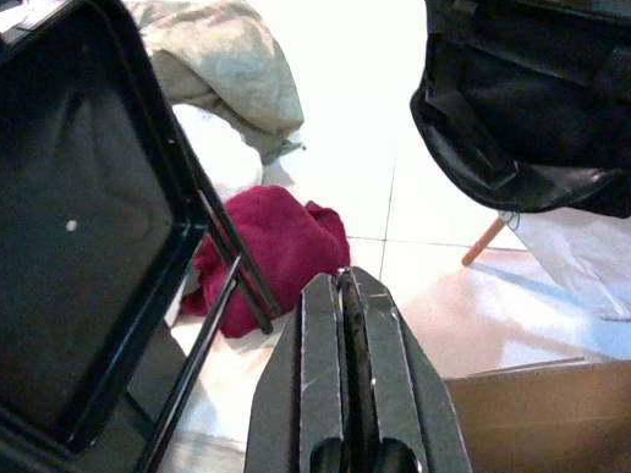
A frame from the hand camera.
Operator: I need to know: is point (560, 341) nearer the camera than point (559, 193) is? Return a boolean.
Robot: False
Operator: Depth reading at point (135, 280)? Give it in m.
Robot: 0.643
Operator: What depth would a depth sensor at the camera report for point (133, 284)? Give it in m.
Robot: 0.641
Operator: Distance of point (278, 370) from camera < 0.2 metres? Return a boolean.
Robot: True
Operator: Say the depth of point (114, 399). Give it in m.
Robot: 0.561
Operator: Tell me if point (510, 322) is nearer to the camera than 1.3 metres. Return a boolean.
Robot: True
